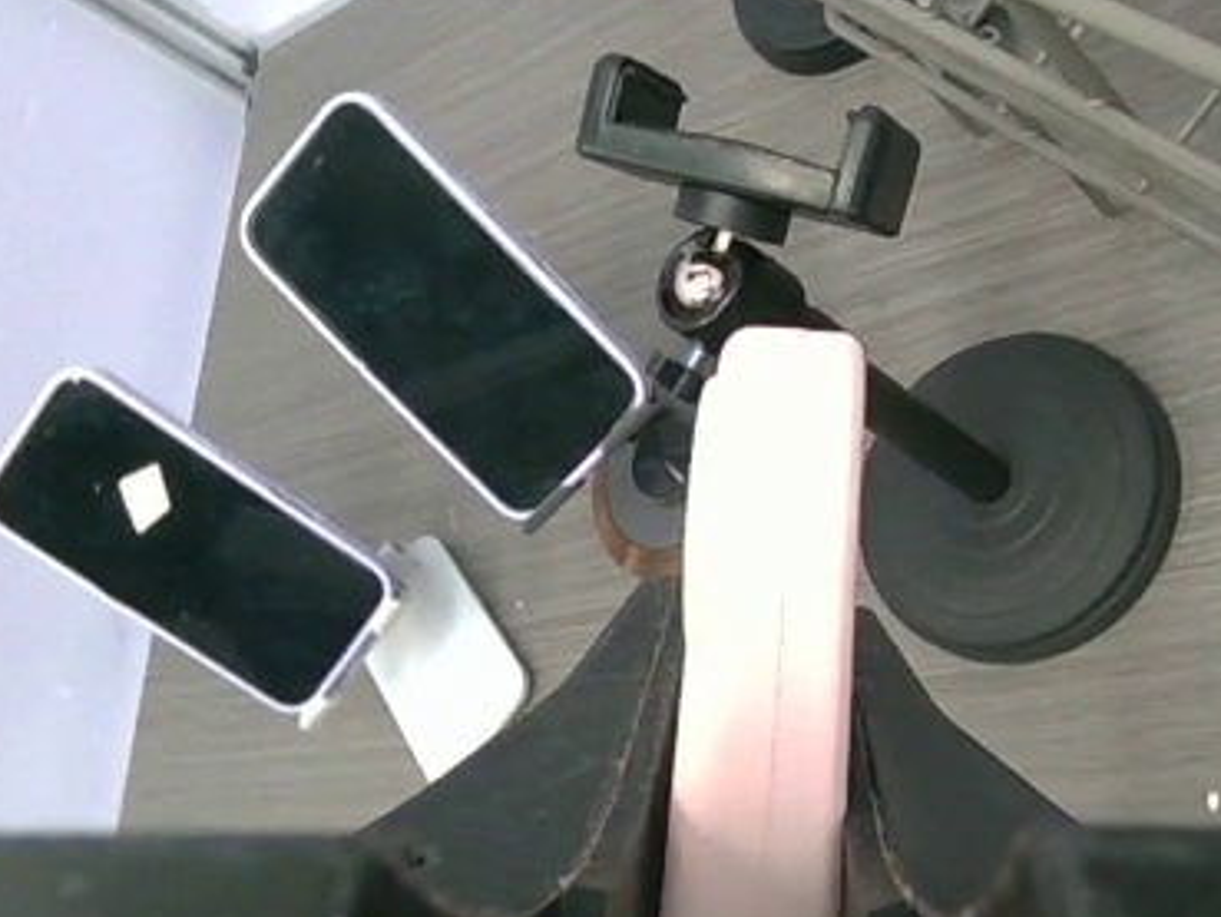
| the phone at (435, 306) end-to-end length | 15cm. |
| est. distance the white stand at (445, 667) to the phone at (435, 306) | 18cm. |
